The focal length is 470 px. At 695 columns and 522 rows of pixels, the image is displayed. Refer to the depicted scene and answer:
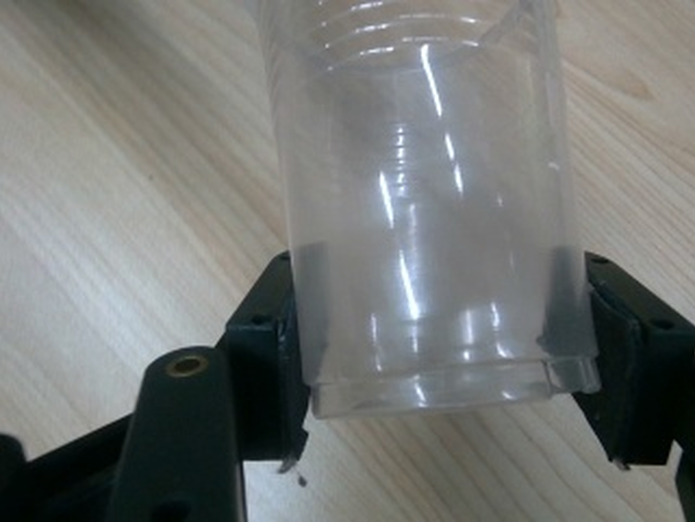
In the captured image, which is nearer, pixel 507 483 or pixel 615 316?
pixel 615 316

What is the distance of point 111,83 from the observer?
0.598 feet

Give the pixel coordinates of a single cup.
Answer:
[431, 218]

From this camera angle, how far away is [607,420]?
74 mm

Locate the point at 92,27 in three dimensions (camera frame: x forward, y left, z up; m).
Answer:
(0.188, 0.096, 0.089)

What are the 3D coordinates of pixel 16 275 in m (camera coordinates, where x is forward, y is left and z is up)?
(0.168, 0.110, -0.005)

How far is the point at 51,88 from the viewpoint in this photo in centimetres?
18.2

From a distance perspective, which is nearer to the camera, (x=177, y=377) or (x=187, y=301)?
(x=177, y=377)

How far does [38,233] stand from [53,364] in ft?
0.148

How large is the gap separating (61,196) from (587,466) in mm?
203

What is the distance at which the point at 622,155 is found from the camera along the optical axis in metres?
0.176

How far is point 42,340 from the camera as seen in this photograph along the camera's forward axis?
163 mm

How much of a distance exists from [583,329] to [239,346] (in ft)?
0.180

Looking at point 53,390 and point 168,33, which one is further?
point 168,33

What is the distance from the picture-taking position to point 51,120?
0.179 meters

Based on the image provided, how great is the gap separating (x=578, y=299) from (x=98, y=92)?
0.181 metres

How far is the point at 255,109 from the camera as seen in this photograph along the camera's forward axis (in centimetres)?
18.0

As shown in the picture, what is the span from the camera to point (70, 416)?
158 millimetres
